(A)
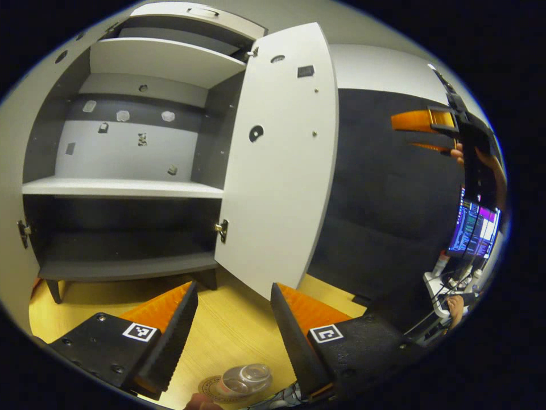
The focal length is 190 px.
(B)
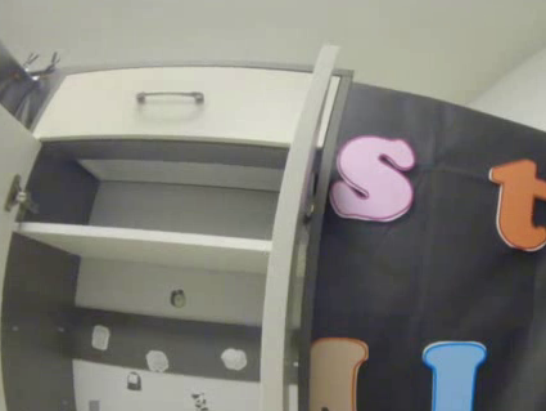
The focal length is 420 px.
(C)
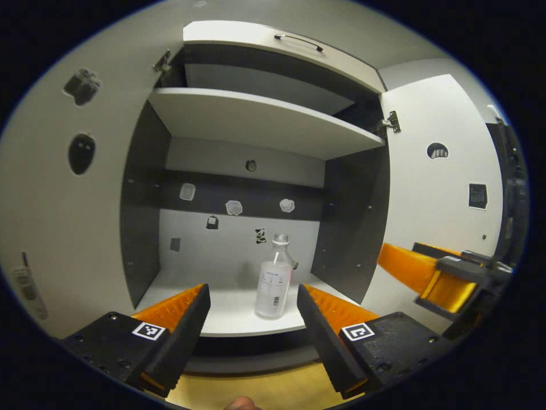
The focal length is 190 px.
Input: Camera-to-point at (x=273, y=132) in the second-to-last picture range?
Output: I'd say 59.2 centimeters.
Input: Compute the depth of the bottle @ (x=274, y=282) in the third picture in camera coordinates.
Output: 28.4 centimeters from the camera.
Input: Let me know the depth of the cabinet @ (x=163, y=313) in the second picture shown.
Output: It's roughly 82.6 centimeters from the lens.
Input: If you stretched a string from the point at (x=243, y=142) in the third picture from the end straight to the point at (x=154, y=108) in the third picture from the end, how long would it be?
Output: The distance is about 38.7 centimeters.
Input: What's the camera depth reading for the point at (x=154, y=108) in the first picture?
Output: The point at (x=154, y=108) in the first picture sits about 42.8 centimeters away.
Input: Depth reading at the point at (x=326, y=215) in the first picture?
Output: Its depth is about 103.2 centimeters.
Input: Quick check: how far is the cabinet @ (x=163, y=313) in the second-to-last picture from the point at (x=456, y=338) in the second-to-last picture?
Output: It's about 64.3 centimeters.
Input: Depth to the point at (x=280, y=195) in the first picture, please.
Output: I'd say 29.0 centimeters.
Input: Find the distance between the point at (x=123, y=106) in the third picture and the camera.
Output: I'd estimate 11.9 centimeters.
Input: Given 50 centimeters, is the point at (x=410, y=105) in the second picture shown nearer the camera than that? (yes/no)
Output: no
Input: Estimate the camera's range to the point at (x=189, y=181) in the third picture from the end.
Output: Somewhere near 58.3 centimeters.
